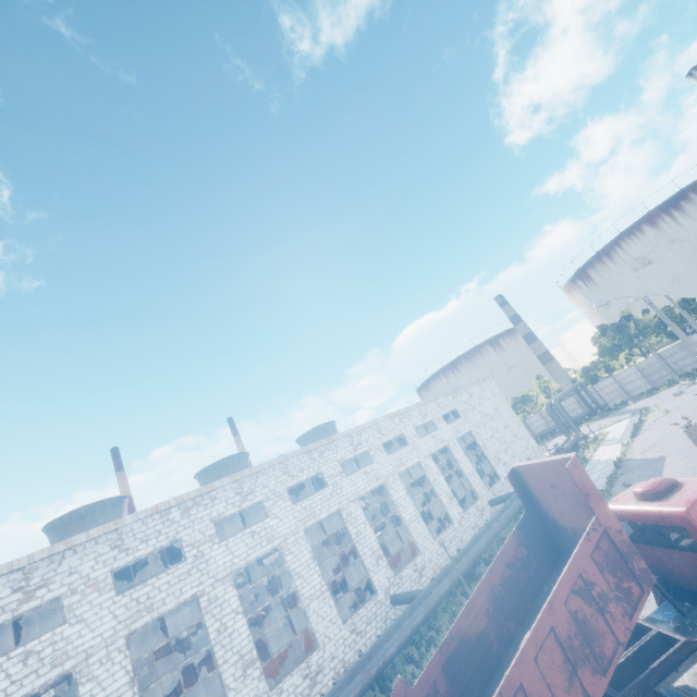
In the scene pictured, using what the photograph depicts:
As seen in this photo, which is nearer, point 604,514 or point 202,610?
point 604,514

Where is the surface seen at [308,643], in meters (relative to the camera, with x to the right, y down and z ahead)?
(-2.26, 16.72, 19.78)

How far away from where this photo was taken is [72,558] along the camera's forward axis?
572 inches

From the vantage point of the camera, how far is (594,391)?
50.6 meters

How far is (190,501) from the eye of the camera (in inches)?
710

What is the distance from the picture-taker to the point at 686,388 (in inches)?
1407

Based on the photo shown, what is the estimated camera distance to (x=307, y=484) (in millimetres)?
41562

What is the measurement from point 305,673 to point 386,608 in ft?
18.7

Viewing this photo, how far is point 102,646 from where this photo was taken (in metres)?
13.6

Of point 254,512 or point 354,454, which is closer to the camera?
point 354,454

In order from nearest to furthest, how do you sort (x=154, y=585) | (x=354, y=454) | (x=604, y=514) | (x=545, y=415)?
(x=604, y=514) → (x=154, y=585) → (x=354, y=454) → (x=545, y=415)

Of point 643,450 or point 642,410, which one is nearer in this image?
point 643,450

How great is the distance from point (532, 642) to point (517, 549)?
11.6 feet

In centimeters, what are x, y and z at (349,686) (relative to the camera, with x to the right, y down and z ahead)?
(2, 1323, 1363)

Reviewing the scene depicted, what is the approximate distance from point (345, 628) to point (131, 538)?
39.1 ft

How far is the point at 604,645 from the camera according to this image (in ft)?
21.7

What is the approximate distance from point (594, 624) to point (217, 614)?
1582cm

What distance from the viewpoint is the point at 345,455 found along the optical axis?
25.0 m

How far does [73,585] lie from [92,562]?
88 centimetres

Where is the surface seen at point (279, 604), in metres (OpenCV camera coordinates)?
(-6.64, 24.61, 33.44)

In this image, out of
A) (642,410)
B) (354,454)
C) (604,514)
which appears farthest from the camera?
(642,410)

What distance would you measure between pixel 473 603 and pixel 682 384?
45487 mm

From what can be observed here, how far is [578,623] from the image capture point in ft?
22.2
